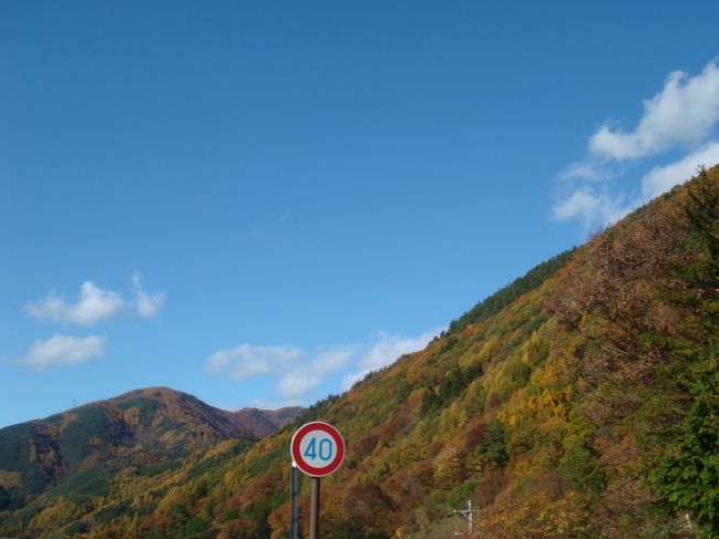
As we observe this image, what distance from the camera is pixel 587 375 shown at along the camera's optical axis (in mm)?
22459

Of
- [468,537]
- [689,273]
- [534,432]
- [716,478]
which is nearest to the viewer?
[716,478]

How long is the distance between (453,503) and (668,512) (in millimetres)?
51175

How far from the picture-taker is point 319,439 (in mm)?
7078

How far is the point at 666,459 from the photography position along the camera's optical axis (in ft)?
44.3

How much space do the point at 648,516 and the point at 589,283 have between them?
7.72 m

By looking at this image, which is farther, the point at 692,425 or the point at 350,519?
the point at 350,519

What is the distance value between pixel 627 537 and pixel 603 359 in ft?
21.4

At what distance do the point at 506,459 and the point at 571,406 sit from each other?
32.4 feet

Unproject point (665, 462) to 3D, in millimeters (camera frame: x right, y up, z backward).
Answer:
(6495, -4094, -13544)

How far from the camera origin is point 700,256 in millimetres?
19946

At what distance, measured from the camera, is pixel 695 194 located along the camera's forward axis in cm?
2198

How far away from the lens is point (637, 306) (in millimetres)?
20867

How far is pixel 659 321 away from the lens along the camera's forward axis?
21.3 m

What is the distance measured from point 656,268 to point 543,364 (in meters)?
59.2

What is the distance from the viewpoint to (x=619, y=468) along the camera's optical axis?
84.8 feet

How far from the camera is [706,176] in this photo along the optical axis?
21.4 metres

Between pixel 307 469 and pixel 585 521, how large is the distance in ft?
86.7

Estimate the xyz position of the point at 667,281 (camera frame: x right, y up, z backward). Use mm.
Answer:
(9672, -383, -20023)

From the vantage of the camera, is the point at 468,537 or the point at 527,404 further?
the point at 527,404

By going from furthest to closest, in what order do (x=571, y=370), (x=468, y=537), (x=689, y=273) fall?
1. (x=468, y=537)
2. (x=571, y=370)
3. (x=689, y=273)

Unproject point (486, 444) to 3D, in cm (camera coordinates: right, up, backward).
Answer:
(1408, -1934, -7045)

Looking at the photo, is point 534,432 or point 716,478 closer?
point 716,478
